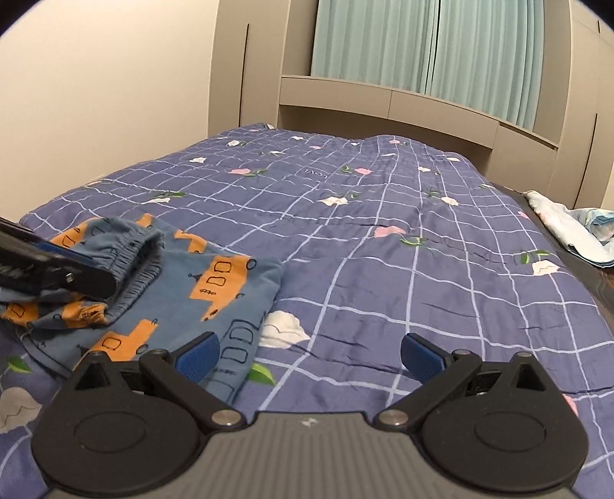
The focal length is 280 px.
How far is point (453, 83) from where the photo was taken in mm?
1597

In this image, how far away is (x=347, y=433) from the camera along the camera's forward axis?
51mm

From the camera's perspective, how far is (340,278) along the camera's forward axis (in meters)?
0.259

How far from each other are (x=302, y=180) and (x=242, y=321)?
0.421 metres

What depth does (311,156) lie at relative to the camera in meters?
0.782

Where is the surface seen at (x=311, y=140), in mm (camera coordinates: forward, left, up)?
(1036, -10, 488)

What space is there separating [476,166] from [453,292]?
1.732 metres

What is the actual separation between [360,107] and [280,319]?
1.700 metres

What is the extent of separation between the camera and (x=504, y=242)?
0.382 metres

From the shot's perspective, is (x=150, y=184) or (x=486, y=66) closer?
(x=150, y=184)

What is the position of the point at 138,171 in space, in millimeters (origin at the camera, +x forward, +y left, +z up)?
(549, 395, 218)

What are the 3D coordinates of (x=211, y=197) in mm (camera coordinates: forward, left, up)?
(442, 161, 113)

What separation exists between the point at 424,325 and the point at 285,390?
12.4cm

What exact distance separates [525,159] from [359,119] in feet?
3.703

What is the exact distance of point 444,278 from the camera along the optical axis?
0.270 m

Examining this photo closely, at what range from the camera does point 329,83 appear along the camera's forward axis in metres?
1.510

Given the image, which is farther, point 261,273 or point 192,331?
point 261,273

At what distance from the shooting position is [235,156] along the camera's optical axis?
2.300ft

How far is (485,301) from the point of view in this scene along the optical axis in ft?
0.821

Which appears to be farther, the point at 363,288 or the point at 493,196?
the point at 493,196

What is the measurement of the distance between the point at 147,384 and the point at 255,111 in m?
2.005

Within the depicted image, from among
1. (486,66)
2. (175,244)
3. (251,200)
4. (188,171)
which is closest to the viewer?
(175,244)

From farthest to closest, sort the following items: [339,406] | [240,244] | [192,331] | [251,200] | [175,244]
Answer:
[251,200] → [240,244] → [175,244] → [192,331] → [339,406]
